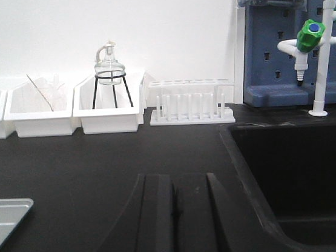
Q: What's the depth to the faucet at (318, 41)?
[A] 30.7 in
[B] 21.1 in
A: [B]
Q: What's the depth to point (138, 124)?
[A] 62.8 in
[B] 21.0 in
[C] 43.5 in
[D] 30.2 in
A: [D]
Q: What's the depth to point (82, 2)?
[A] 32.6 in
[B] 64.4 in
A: [A]
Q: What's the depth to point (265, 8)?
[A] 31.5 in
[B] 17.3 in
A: [A]
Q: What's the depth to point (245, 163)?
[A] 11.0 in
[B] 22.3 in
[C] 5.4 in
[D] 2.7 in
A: [B]
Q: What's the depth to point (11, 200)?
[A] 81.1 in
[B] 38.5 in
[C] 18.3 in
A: [C]
